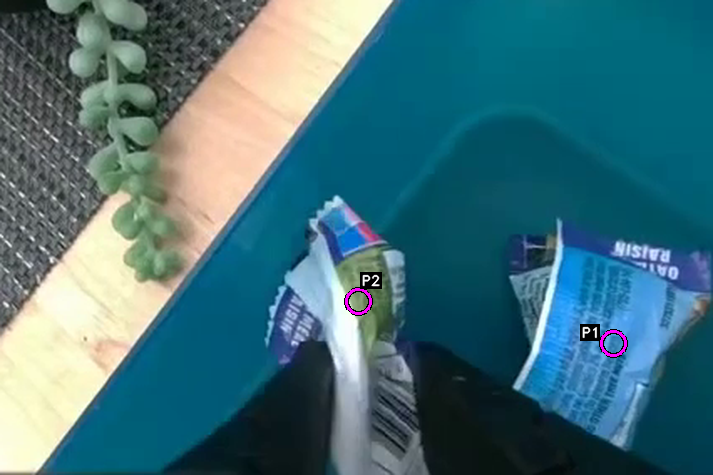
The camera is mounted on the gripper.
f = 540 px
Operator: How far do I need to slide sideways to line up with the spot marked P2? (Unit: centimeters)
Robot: 0.4 cm to the left
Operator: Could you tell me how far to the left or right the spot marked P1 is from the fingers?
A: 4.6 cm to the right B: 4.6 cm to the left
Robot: A: 4.6 cm to the right
